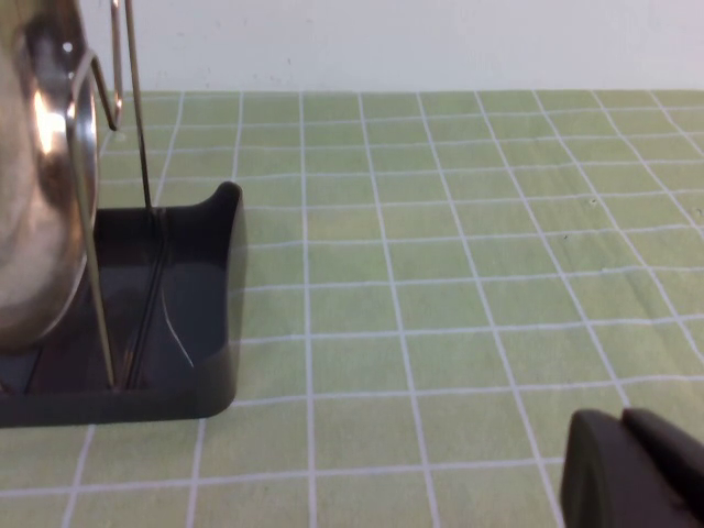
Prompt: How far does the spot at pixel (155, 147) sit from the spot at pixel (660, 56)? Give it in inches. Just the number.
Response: 19.7

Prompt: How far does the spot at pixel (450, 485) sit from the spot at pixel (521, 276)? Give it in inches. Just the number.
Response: 7.1

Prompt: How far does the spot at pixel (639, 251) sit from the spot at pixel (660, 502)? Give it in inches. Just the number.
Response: 17.8

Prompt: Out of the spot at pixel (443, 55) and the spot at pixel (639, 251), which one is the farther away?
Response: spot at pixel (443, 55)

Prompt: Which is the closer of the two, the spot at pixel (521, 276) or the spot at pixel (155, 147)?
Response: spot at pixel (521, 276)

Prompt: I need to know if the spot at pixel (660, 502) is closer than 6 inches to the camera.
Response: yep

